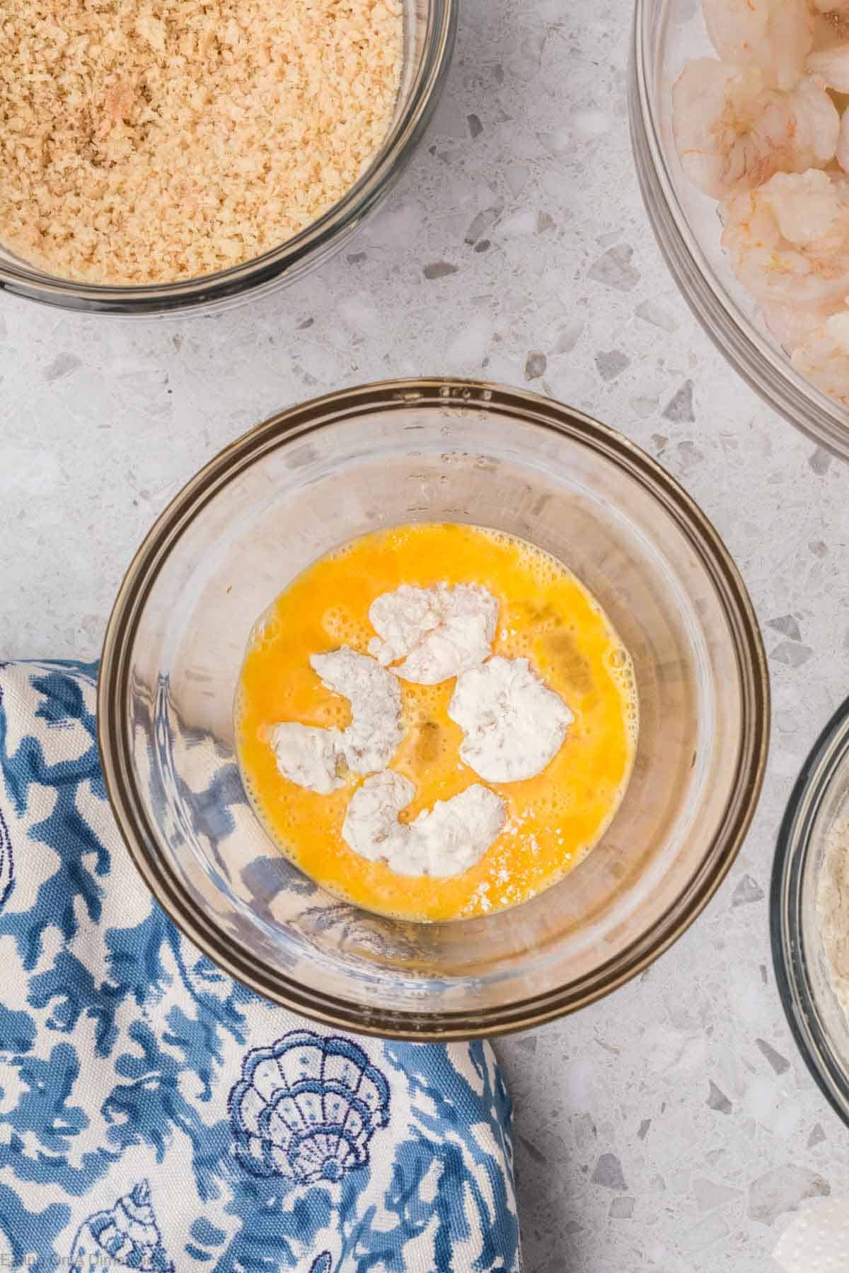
Q: Can you tell whether the glass bowl at (323, 512) is broader than 50 centimetres? Return a boolean.
A: False
Q: Can you estimate how wide the glass bowl rim at (526, 414) actually is (centimetres)? Just the number.
A: 19.6
Q: Would a 30 centimetres slot accommodate the beaten egg widthwise? Return a boolean.
A: True
Q: To grasp the raw shrimp at (748, 126), what opening width is needed (centimetres)? Just the number.
A: 4.7
Q: How much distance separates the camera from the raw shrimp at (748, 126) (centimetres)? Just the number.
A: 50.6
Q: From this vantage point, how far off is the beaten egg (centimetres)? Just the number.
A: 55.7
